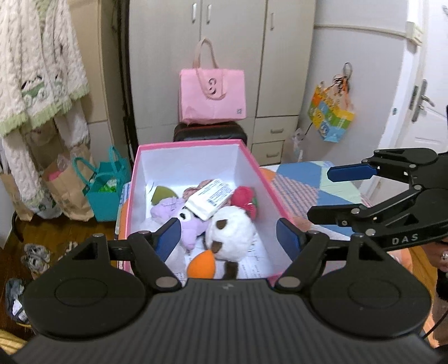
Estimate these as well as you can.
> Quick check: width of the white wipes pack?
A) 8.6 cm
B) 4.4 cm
B
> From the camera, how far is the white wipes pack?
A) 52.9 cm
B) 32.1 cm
B
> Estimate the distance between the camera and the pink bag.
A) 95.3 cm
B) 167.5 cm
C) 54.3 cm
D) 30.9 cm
A
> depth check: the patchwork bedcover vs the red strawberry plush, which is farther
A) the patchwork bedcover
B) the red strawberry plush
A
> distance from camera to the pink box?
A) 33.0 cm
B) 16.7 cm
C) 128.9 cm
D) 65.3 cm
A
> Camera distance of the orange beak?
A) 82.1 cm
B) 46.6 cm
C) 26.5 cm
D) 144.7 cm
C
